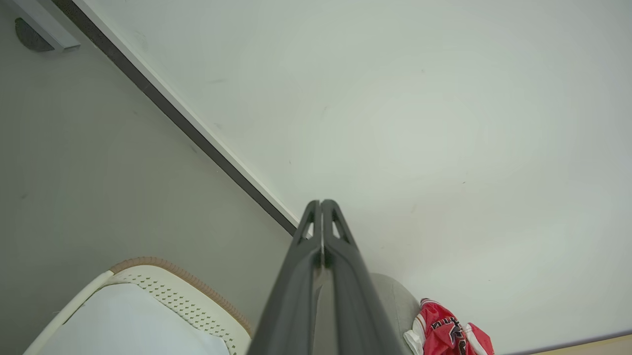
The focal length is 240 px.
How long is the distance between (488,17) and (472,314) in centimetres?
123.4

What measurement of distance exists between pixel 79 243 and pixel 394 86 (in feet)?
2.31

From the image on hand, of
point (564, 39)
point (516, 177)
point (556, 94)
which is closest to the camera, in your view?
point (564, 39)

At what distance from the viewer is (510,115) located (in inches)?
22.70

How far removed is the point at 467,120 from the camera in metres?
0.60

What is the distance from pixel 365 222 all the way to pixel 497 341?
118.2cm

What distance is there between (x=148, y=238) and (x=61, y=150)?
227mm

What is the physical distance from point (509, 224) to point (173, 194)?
1018mm

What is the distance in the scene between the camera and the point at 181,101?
2.087ft

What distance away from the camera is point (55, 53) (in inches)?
18.76

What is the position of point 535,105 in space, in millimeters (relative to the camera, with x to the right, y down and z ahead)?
(526, -200, 555)

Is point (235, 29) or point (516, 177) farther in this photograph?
point (516, 177)

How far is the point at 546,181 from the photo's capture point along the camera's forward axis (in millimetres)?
672

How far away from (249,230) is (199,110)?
375 millimetres

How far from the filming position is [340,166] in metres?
0.71

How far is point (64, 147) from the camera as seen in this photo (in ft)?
1.42

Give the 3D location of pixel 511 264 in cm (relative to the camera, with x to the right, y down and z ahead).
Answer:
(74.6, 29.1, 89.2)

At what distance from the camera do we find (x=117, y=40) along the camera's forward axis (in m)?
0.55

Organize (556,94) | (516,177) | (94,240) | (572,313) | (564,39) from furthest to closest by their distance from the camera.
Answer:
1. (572,313)
2. (516,177)
3. (556,94)
4. (564,39)
5. (94,240)

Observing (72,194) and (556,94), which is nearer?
(72,194)

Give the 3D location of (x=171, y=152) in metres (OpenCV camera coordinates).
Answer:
(-0.386, -0.094, 0.631)

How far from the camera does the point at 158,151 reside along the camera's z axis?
0.60 meters

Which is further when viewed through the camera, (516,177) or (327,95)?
(516,177)
